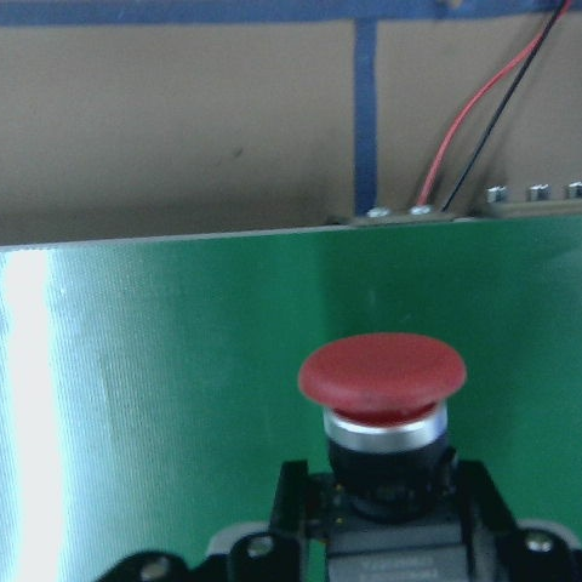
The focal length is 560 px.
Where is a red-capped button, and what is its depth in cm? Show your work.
Position in the image: (380, 378)
Opposite edges: (298, 378), (464, 378)
Size in pixels = 464 - 298 = 166 px
True size: about 4.3 cm
Depth = focal length * true size / size in pixels = 560 * 4.3 / 166 = 14.5 cm
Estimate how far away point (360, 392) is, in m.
0.14
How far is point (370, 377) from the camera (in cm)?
14.0
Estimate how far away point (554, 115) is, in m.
0.25
